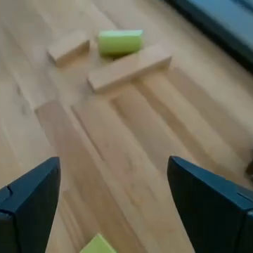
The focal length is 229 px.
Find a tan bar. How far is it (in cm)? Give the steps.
Location: (129, 68)
Endpoints: (90, 83), (168, 52)
Size in the image = √((168 − 90)² + (83 − 52)²) = 84 px
True size ≈ 11.8 cm
Distance from the camera = focal length × true size / size in the image = 229 × 11.8 / 84 = 32.2 cm
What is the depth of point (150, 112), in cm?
29.4
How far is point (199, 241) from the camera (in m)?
0.080
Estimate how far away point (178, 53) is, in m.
0.334
